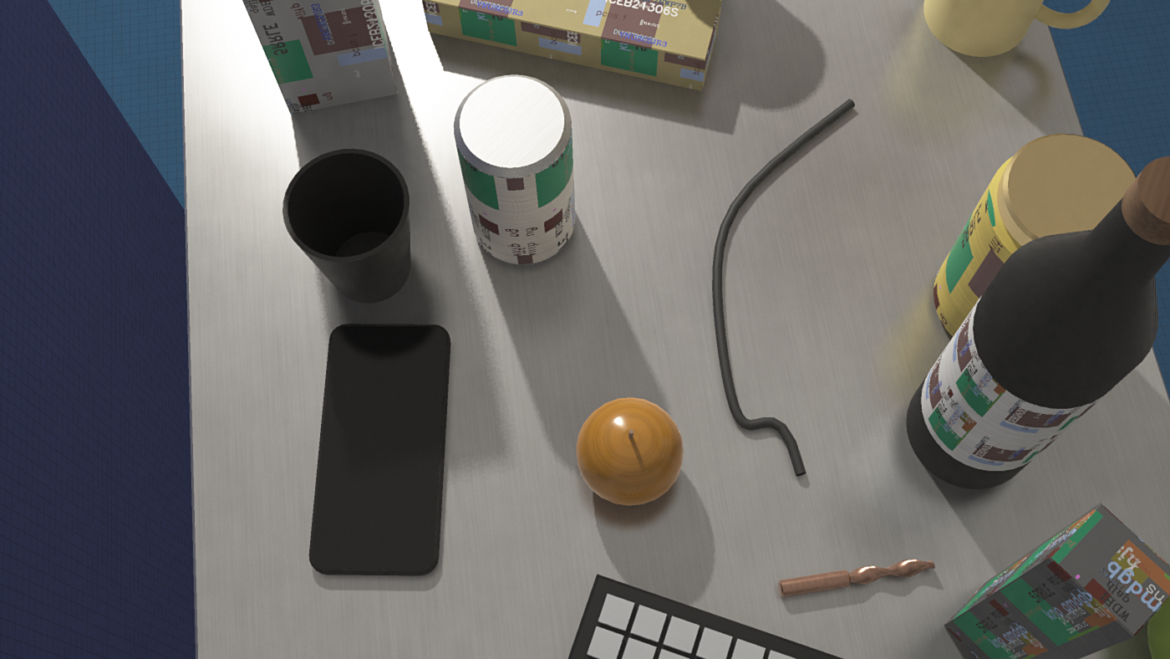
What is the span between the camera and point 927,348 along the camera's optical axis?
2.605 feet

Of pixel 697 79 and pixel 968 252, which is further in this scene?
pixel 697 79

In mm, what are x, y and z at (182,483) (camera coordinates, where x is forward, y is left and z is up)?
(1307, 407, -156)

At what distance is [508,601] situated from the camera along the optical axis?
73.9 centimetres

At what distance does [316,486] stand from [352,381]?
0.07m

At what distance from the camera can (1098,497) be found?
2.486ft

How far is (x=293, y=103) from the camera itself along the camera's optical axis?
0.85 m

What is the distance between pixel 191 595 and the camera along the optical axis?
50.69 inches

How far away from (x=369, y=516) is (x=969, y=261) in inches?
14.66

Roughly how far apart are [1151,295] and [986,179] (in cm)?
28.8

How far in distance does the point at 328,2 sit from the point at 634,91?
213 millimetres

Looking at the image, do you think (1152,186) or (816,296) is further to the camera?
(816,296)

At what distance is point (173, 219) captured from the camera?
1404 millimetres

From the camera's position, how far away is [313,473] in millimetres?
769

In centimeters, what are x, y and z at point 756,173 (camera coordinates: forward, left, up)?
(84.0, -11.2, 10.1)

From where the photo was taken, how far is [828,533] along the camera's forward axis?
29.60 inches

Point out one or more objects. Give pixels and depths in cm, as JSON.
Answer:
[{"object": "can", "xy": [517, 167], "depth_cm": 70.6}, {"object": "cup", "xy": [353, 222], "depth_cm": 81.1}]

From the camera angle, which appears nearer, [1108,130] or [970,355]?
[970,355]
